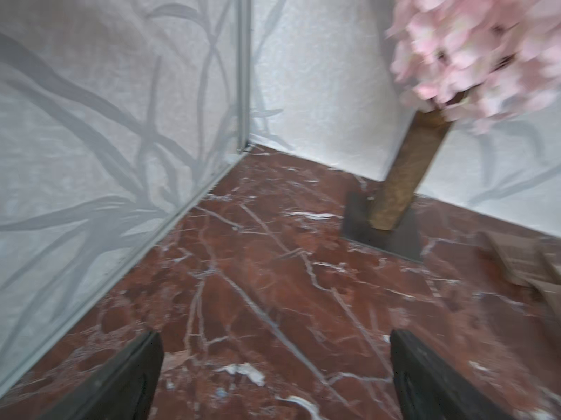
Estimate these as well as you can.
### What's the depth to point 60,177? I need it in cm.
28.8 cm

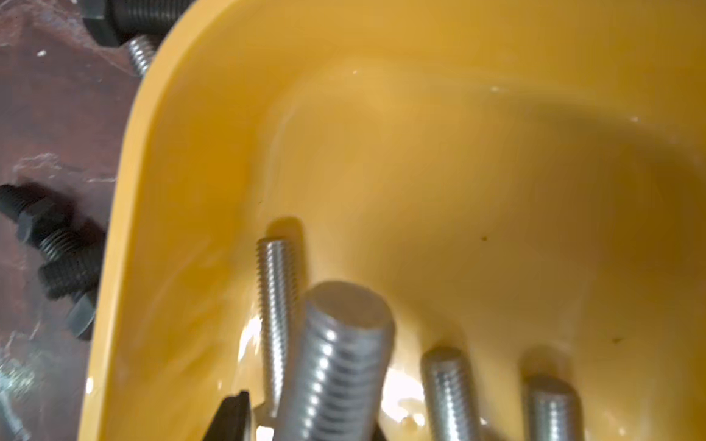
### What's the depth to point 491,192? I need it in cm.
13.8 cm

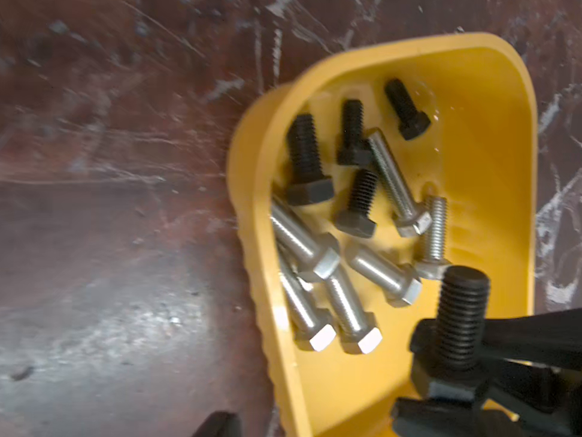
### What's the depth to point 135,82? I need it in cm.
17.3 cm

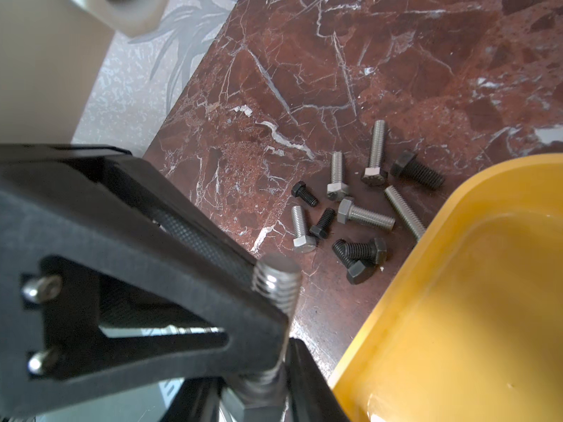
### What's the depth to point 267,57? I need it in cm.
39.9 cm

